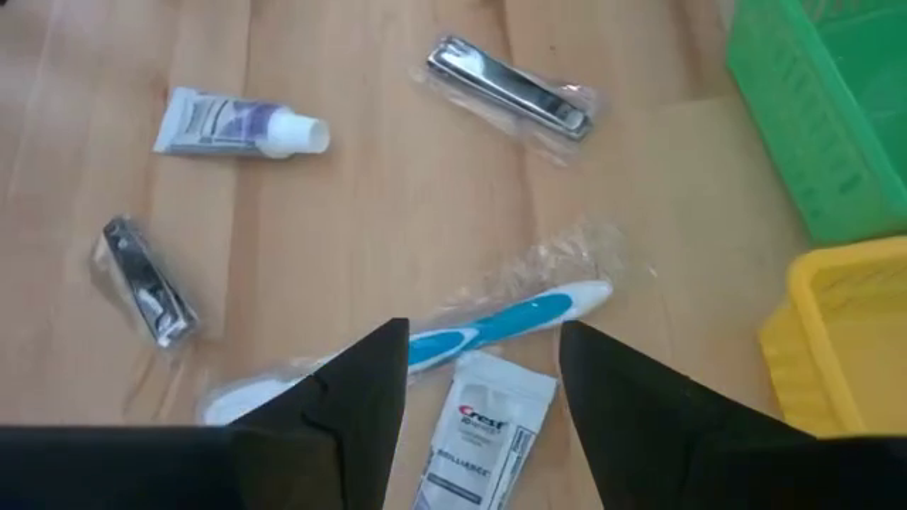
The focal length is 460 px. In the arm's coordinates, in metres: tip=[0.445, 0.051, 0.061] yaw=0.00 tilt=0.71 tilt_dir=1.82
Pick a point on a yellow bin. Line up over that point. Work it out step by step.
Yellow bin: at (829, 367)
Going straight down, the gripper lands at: (513, 363)
Error right in the image ≈ 0.075 m
Error up in the image ≈ -0.008 m
Image right, in the arm's axes = (cos(yaw), sin(yaw)) = (cos(0.00), sin(0.00)) = (1.000, 0.000)
Image up, in the arm's axes = (-sin(yaw), cos(yaw)) = (0.000, 1.000)
Move = error right · image right + error up · image up = 0.075 · (1.000, 0.000) + (-0.008) · (0.000, 1.000) = (0.075, -0.008) m
New position = tip + move = (0.445, 0.051) + (0.075, -0.008) = (0.520, 0.043) m
Distance to move = √(0.075² + (-0.008)²) = 0.075 m
Lined up before the move (within 0.02 m)? 0.075 ≥ 0.02, so no
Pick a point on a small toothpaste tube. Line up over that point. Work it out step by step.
Small toothpaste tube: at (499, 397)
Going straight down, the gripper lands at: (513, 363)
Error right in the image ≈ -0.005 m
Error up in the image ≈ -0.012 m
Image right, in the arm's axes = (cos(yaw), sin(yaw)) = (cos(0.00), sin(0.00)) = (1.000, 0.000)
Image up, in the arm's axes = (-sin(yaw), cos(yaw)) = (0.000, 1.000)
Move = error right · image right + error up · image up = -0.005 · (1.000, 0.000) + (-0.012) · (0.000, 1.000) = (-0.005, -0.012) m
New position = tip + move = (0.445, 0.051) + (-0.005, -0.012) = (0.440, 0.039) m
Distance to move = √((-0.005)² + (-0.012)²) = 0.013 m
Lined up before the move (within 0.02 m)? 0.013 < 0.02, so yes
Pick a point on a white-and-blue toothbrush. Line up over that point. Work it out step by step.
White-and-blue toothbrush: at (571, 299)
Going straight down, the gripper lands at: (513, 363)
Error right in the image ≈ 0.023 m
Error up in the image ≈ 0.023 m
Image right, in the arm's axes = (cos(yaw), sin(yaw)) = (cos(0.00), sin(0.00)) = (1.000, 0.000)
Image up, in the arm's axes = (-sin(yaw), cos(yaw)) = (0.000, 1.000)
Move = error right · image right + error up · image up = 0.023 · (1.000, 0.000) + 0.023 · (0.000, 1.000) = (0.023, 0.023) m
New position = tip + move = (0.445, 0.051) + (0.023, 0.023) = (0.468, 0.074) m
Distance to move = √(0.023² + 0.023²) = 0.033 m
Lined up before the move (within 0.02 m)? 0.033 ≥ 0.02, so no
